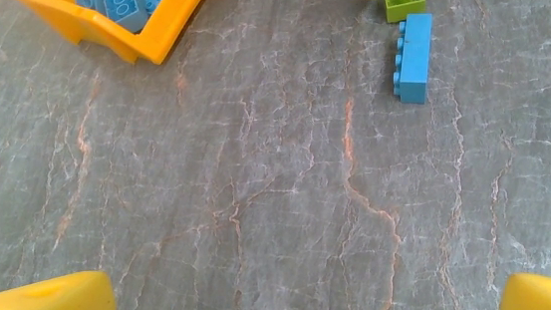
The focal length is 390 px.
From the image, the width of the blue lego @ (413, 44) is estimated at 2.4 centimeters.
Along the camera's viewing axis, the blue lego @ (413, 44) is 29.8 centimeters out.
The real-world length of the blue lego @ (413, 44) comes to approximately 6.9 centimeters.
